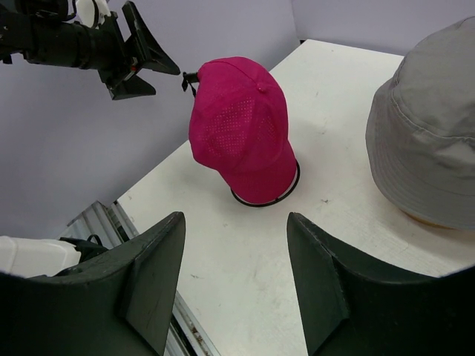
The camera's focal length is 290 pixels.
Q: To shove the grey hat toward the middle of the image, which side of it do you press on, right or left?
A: Right
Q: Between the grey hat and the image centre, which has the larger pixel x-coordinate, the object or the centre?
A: The object
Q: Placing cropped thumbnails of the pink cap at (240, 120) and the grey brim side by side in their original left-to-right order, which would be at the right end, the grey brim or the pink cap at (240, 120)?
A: The grey brim
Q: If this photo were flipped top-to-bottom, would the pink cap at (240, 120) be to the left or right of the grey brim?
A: Left
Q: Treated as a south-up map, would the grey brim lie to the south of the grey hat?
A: No
